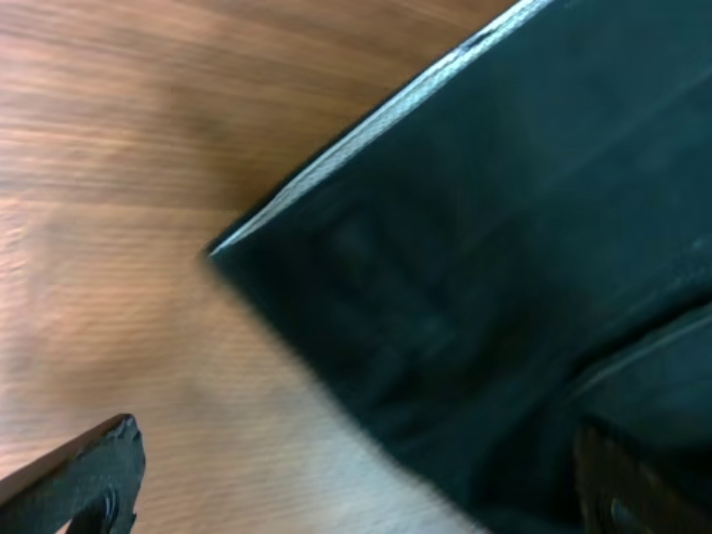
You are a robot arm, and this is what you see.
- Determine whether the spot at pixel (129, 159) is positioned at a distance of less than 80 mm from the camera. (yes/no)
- no
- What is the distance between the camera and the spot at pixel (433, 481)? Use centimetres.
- 17.6 cm
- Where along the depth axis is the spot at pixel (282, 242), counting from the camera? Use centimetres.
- 12.6 cm
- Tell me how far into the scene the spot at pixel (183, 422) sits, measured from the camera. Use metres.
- 0.124 m
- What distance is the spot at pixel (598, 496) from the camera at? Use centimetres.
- 8.5 cm
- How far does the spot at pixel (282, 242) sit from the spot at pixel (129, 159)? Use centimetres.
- 4.1 cm
